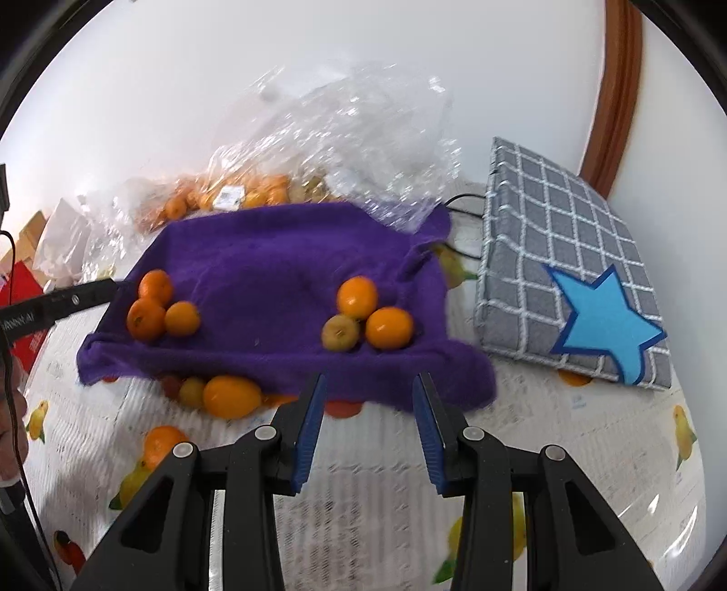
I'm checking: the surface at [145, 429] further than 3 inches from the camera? yes
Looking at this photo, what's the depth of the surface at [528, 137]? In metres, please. 0.370 metres
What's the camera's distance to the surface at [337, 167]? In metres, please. 0.310 metres
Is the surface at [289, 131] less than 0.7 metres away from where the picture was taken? yes
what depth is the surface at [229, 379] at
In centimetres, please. 17.0 centimetres
